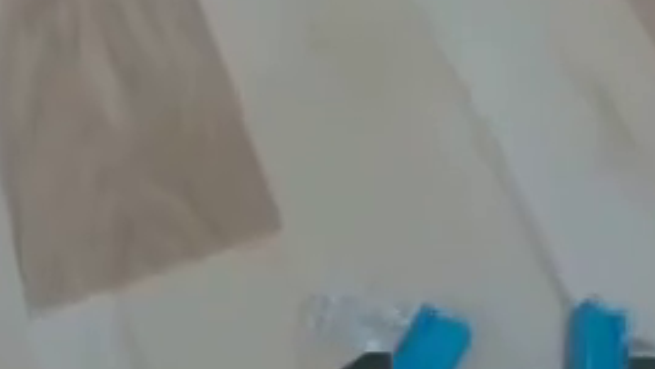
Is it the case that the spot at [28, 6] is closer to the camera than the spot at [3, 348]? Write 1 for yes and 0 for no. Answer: 0
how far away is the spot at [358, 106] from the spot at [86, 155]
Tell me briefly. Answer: Estimated: 5.3 cm.
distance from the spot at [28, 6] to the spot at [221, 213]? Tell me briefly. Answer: About 6.7 cm apart.
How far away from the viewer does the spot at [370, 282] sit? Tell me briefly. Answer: I'd estimate 14.2 cm.
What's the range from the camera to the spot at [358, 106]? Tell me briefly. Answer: It's roughly 16.2 cm from the lens.
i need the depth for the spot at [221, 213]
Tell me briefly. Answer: I'd say 15.1 cm.
